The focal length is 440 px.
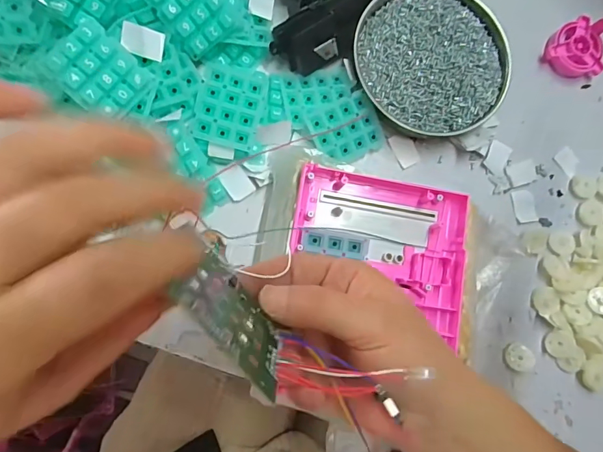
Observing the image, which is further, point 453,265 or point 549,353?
point 549,353

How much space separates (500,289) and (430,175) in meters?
0.12

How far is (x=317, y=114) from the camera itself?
356 millimetres

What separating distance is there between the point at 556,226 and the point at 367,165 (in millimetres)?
180

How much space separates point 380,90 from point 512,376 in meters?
0.27

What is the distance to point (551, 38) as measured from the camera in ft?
1.34

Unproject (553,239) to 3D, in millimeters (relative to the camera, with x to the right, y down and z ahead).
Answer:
(224, 12, 385)

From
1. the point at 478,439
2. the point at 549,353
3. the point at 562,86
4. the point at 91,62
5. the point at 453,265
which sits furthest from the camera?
the point at 562,86

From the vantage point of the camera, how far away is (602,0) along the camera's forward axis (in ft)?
1.42

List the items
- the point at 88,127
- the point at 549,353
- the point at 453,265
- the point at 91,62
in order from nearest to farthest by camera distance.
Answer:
the point at 88,127
the point at 91,62
the point at 453,265
the point at 549,353

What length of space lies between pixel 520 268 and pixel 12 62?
1.402 ft

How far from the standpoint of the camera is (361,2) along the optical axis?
365 millimetres

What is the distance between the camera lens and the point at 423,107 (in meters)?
0.38

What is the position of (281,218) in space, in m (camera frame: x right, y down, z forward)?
(-0.015, -0.006, 0.327)

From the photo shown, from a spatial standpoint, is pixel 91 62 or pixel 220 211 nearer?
pixel 91 62

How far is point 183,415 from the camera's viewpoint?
0.39 metres

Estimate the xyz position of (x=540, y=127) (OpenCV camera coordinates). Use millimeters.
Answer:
(222, -91, 404)

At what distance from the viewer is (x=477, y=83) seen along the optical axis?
0.38 metres

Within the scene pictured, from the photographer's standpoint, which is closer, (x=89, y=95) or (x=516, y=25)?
(x=89, y=95)

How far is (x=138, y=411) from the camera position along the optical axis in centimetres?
40.7

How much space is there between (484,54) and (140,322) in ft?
1.19

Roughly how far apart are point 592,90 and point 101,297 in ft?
1.53

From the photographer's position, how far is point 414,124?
37.9cm
